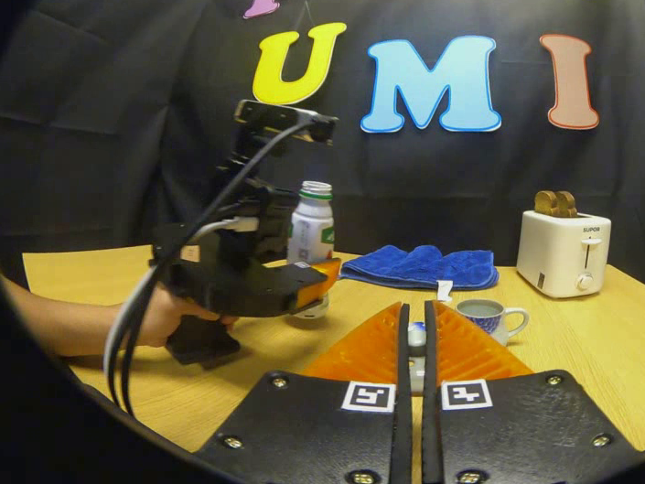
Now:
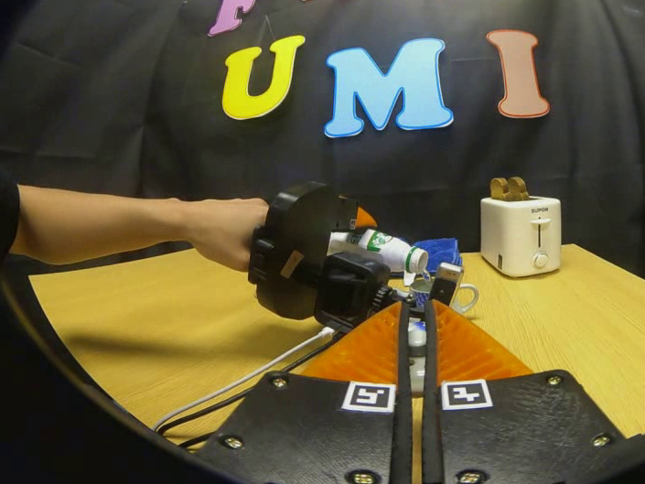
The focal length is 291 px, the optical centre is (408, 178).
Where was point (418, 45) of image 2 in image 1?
[467, 42]
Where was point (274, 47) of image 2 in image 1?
[313, 33]
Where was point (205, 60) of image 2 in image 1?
[238, 43]
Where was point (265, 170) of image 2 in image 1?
[293, 161]
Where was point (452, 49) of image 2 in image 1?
[502, 50]
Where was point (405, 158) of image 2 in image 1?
[446, 161]
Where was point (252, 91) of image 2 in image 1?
[286, 76]
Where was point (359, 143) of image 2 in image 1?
[397, 140]
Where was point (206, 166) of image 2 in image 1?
[230, 152]
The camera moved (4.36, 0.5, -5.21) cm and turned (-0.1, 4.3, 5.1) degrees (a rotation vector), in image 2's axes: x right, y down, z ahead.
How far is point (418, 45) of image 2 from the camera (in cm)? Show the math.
Match in image 1: (467, 42)
Lens distortion: too large to triangulate
Estimated depth ~ 79.5 cm
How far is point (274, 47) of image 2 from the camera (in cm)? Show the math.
Match in image 1: (313, 33)
Lens distortion: too large to triangulate
Estimated depth ~ 83.2 cm
